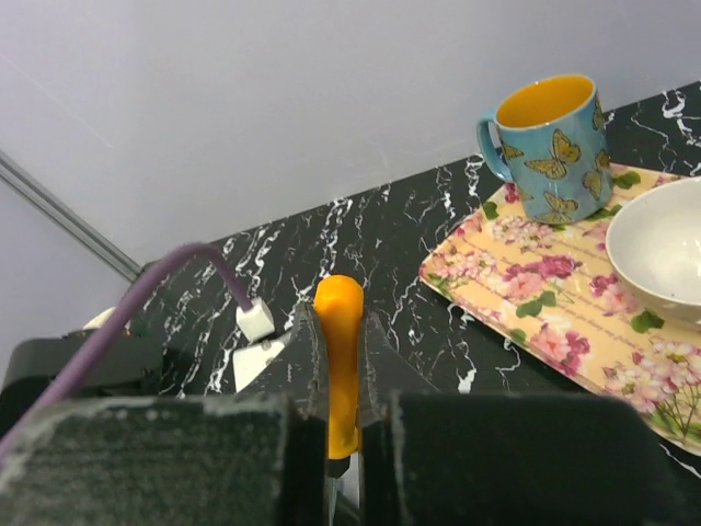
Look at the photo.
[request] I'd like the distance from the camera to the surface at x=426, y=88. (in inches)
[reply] Approx. 21.1 in
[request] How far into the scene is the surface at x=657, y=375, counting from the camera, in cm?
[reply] Approx. 29.1 cm
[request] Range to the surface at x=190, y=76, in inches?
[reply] Approx. 22.9 in
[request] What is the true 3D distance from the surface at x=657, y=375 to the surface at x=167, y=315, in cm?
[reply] Approx. 67.5 cm
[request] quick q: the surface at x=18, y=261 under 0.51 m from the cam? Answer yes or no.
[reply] No
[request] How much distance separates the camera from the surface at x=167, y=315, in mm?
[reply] Approx. 718 mm
